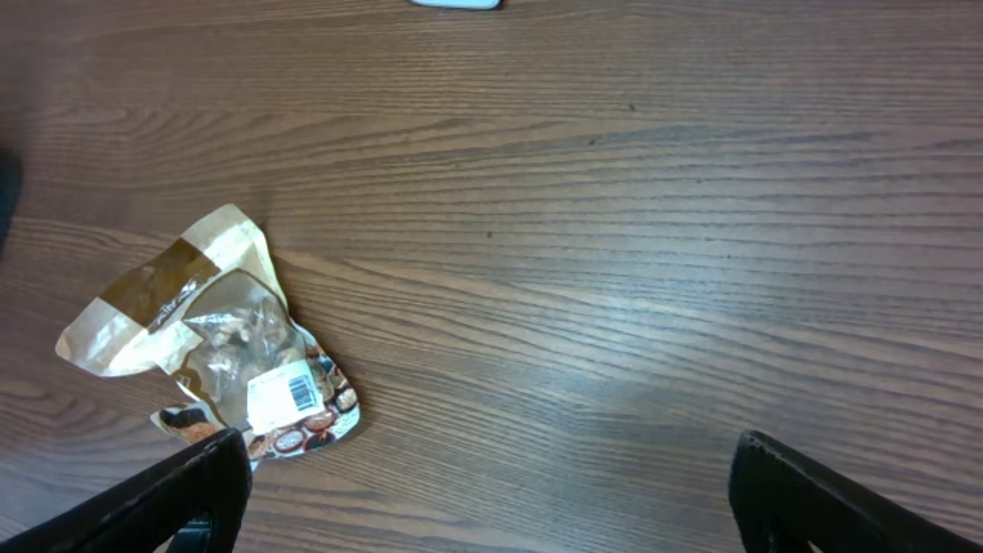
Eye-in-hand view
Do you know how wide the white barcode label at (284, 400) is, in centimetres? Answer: 5.2 centimetres
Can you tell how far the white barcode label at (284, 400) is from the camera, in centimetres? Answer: 35.0 centimetres
